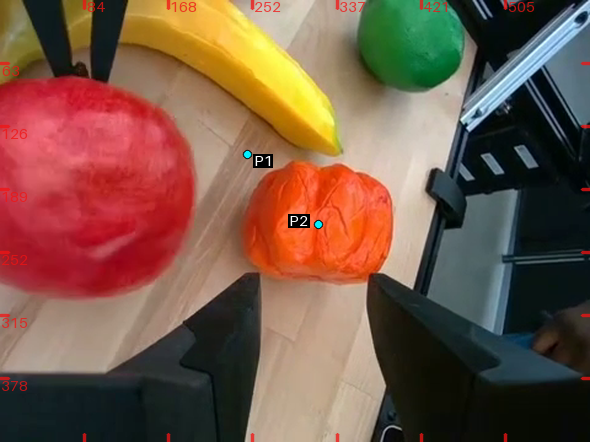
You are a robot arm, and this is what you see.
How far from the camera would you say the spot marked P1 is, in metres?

0.236 metres

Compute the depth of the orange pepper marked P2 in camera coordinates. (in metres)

0.177 metres

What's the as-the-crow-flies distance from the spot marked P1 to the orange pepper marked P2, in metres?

0.082 metres

